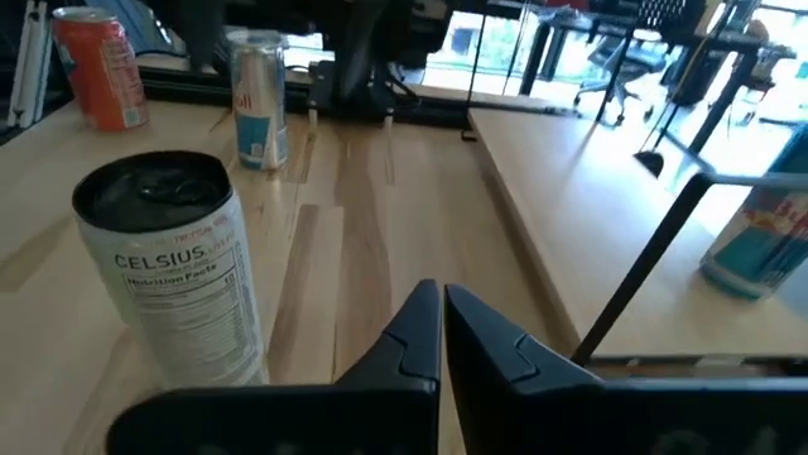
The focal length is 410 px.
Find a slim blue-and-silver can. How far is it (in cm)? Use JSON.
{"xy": [256, 44], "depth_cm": 38.4}
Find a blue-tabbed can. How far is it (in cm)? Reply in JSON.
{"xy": [759, 250], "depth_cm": 29.8}
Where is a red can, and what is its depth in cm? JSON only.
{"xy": [96, 54], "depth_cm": 41.7}
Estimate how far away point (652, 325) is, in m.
0.292
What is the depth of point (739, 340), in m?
0.291
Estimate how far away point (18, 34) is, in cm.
52.9
